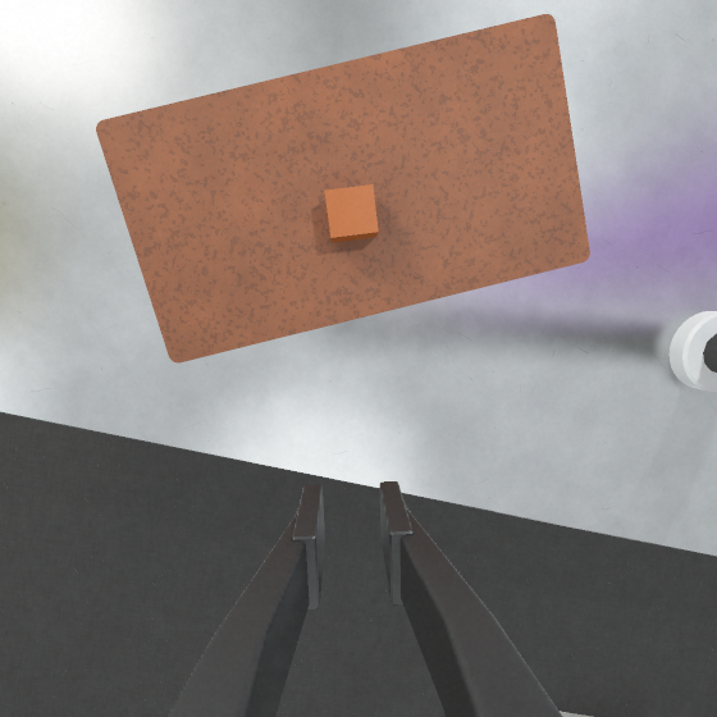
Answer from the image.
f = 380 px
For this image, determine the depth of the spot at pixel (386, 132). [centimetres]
I'd estimate 39.1 centimetres.

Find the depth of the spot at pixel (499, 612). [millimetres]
Maybe 1179 millimetres.

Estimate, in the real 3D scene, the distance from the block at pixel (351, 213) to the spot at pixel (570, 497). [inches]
That's roughly 16.1 inches.

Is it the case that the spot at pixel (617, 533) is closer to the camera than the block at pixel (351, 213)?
no

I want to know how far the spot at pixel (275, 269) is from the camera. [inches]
Its depth is about 15.9 inches.

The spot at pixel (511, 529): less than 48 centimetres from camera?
no

